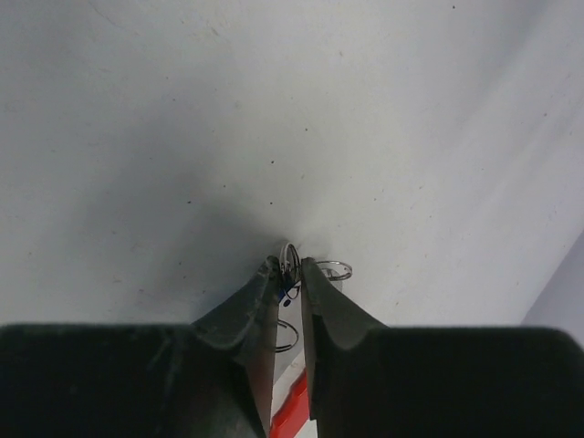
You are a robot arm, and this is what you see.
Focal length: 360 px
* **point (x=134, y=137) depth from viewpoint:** 9.8 centimetres
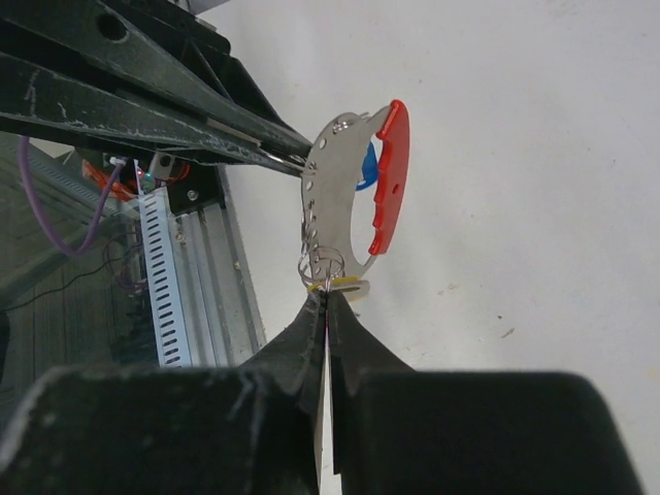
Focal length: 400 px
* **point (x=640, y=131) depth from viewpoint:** 42.4 centimetres
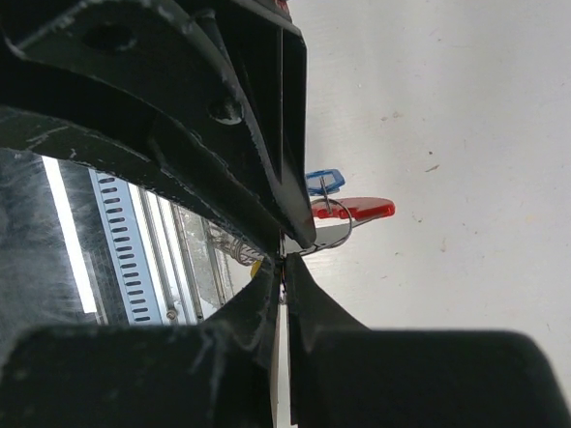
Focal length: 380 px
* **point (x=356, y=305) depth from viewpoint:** 42.3 centimetres
